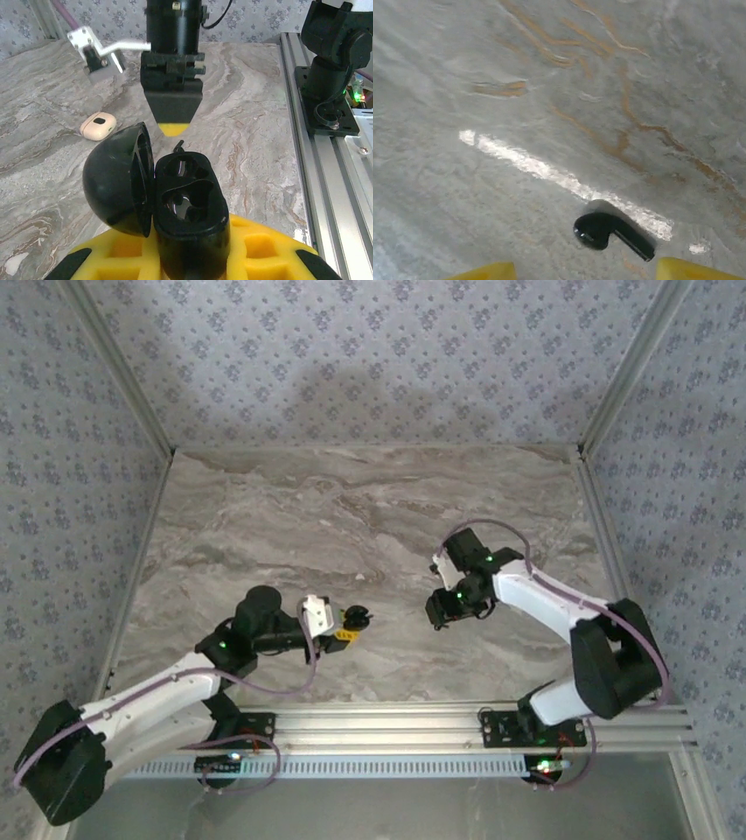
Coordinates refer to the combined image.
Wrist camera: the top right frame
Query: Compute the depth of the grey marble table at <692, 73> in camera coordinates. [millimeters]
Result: 109 mm from the camera.
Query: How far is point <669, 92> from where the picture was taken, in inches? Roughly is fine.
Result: Somewhere near 4 in.
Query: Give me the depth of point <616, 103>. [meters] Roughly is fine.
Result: It's roughly 0.12 m from the lens.
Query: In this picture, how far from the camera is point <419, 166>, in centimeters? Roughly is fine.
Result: Estimated at 16 cm.
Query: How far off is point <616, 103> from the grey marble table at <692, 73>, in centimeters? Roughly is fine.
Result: I'd say 3 cm.
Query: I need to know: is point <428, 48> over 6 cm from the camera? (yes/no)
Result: yes
